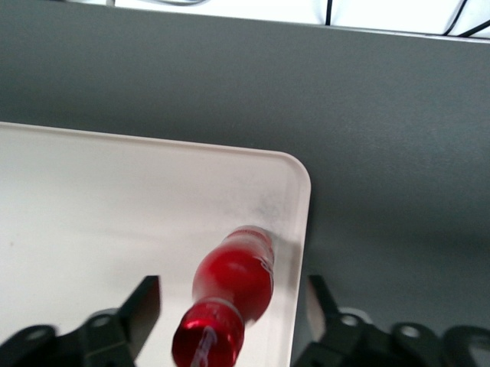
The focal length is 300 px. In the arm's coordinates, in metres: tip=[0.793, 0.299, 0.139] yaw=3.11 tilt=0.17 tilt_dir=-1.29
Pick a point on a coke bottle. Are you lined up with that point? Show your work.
Coke bottle: at (233, 295)
Where the gripper would land: (230, 284)
Offset right in the picture ≈ 0.002 m
Offset up in the picture ≈ -0.005 m
Picture right, in the arm's axes = (cos(yaw), sin(yaw)) = (cos(3.11), sin(3.11)) = (-1.000, 0.032)
Picture up, in the arm's axes = (-sin(yaw), cos(yaw)) = (-0.032, -1.000)
Move = offset right * picture right + offset up * picture up = 0.002 * (-1.000, 0.032) + (-0.005) * (-0.032, -1.000) = (-0.002, 0.005) m
Target = tip + move = (0.793, 0.299) + (-0.002, 0.005) = (0.791, 0.304) m
Length of the move = sqrt((-0.002)^2 + 0.005^2) = 0.005 m
Lined up (within 0.02 m)? 0.005 < 0.02, so yes
